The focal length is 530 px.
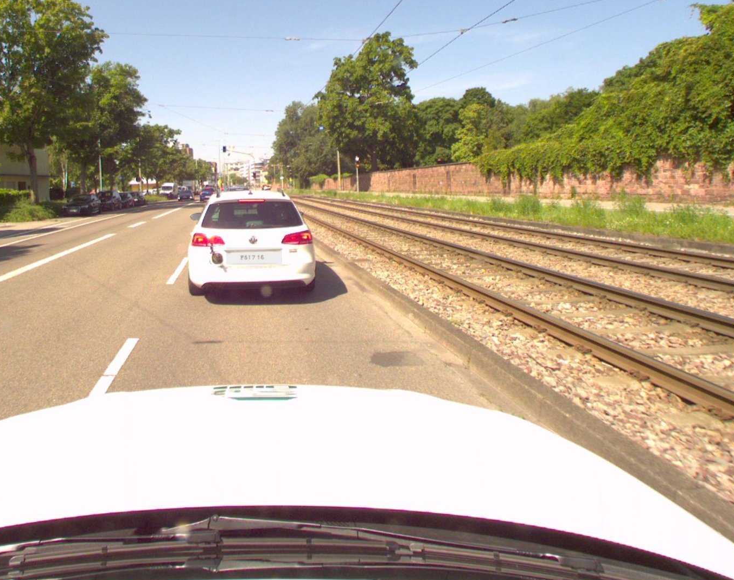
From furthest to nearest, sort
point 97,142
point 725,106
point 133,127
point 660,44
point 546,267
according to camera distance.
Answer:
point 97,142
point 133,127
point 660,44
point 725,106
point 546,267

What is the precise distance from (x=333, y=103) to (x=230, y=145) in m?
16.0

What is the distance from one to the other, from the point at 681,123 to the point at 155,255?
17746 millimetres

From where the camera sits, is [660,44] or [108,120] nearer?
[660,44]

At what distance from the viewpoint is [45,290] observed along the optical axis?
23.5ft

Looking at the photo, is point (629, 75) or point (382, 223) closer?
point (382, 223)

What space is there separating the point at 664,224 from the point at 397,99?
42905 millimetres

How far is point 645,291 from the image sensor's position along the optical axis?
303 inches

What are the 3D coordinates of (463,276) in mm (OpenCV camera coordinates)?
(1385, -256, 8847)

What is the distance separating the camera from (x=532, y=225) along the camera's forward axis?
16.3 metres

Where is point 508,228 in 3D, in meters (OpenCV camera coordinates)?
(3.74, -1.82, 16.00)

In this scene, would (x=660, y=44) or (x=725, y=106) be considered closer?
(x=725, y=106)

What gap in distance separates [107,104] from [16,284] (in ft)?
118

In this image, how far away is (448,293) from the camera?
7.50m

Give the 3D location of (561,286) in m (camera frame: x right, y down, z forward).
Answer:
(2.51, -0.13, 8.06)

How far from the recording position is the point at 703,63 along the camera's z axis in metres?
18.6

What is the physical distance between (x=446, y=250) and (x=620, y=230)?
4.10m

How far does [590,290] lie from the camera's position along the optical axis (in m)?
7.63

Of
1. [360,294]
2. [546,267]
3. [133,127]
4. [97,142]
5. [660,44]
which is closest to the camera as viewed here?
[360,294]

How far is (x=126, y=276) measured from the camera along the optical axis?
837 cm

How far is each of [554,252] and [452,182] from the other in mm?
26483

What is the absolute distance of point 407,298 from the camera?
21.6 feet

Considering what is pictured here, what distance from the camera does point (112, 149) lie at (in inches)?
1774
